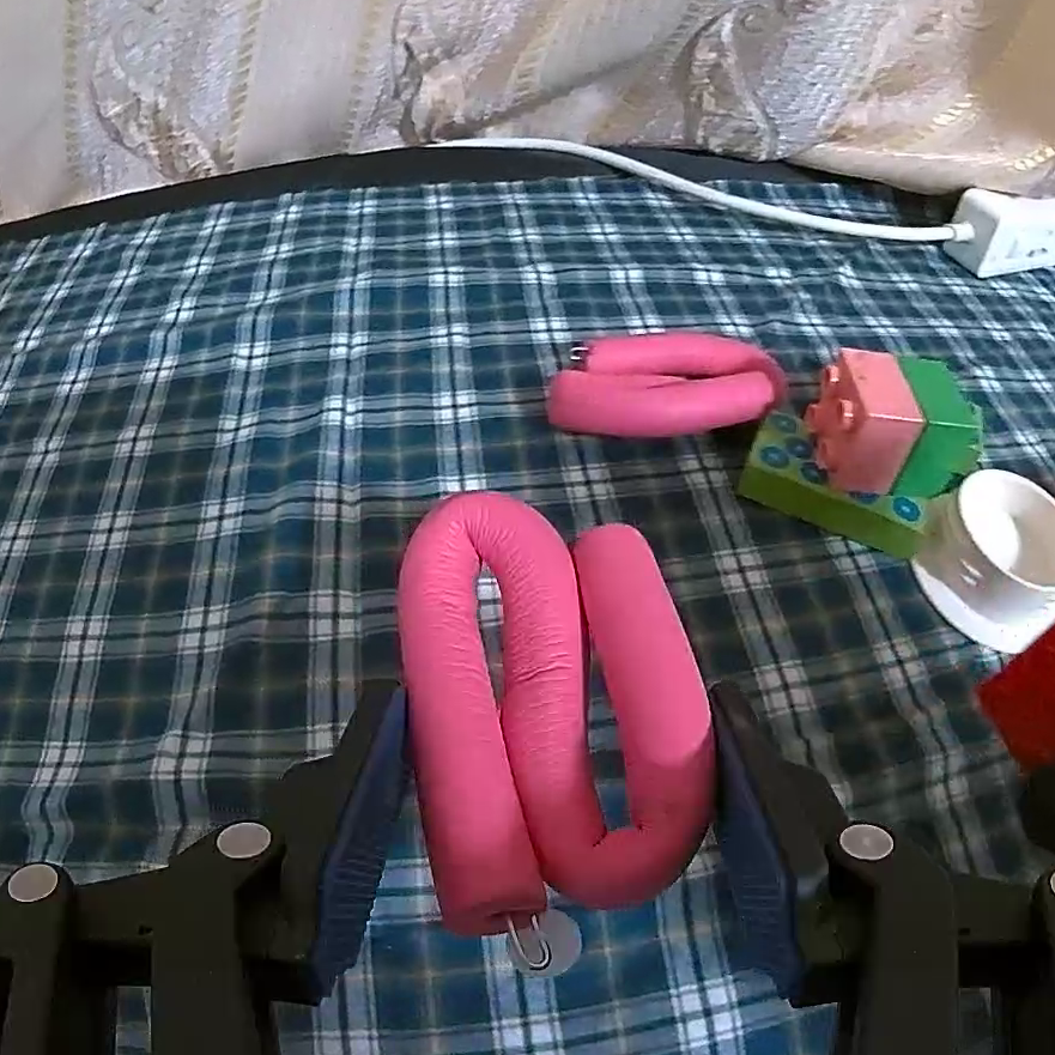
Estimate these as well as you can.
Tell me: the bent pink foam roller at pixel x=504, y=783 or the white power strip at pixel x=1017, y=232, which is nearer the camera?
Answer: The nearer one is the bent pink foam roller.
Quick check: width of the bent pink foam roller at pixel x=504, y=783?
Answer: Around 0.045m, I'd say.
